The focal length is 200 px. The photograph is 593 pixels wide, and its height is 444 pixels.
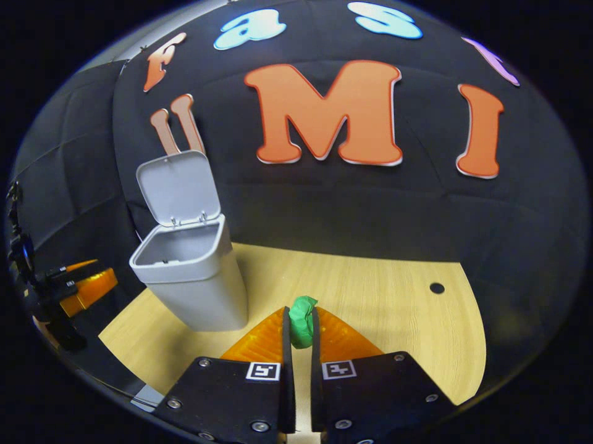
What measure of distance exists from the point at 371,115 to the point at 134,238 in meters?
1.171

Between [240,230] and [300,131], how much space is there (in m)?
0.432

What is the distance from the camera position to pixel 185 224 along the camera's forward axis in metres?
0.461

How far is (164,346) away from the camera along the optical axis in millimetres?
386

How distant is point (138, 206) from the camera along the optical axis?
2.488 ft

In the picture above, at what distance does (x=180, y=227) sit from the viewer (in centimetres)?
45.7

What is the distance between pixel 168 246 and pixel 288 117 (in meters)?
0.496

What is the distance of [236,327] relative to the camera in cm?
45.3

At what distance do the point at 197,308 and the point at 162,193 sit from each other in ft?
1.051

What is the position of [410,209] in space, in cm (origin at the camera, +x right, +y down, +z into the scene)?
(29.9, -4.0, 46.4)

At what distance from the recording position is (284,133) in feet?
1.453

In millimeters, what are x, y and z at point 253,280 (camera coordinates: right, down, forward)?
(-138, 215, 608)

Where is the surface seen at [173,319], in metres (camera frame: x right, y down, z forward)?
(-0.406, 0.365, 0.495)

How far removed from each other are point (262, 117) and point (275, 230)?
0.387m

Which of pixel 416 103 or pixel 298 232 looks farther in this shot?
pixel 298 232

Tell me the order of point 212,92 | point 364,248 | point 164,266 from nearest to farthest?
1. point 164,266
2. point 212,92
3. point 364,248

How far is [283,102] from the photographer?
15.48 inches

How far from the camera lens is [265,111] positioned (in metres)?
0.417

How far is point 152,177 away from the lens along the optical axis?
0.364m

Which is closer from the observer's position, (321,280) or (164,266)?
(164,266)

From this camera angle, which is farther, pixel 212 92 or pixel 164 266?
pixel 212 92

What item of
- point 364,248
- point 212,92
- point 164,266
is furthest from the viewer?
point 364,248

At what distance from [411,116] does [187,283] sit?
61.1 cm
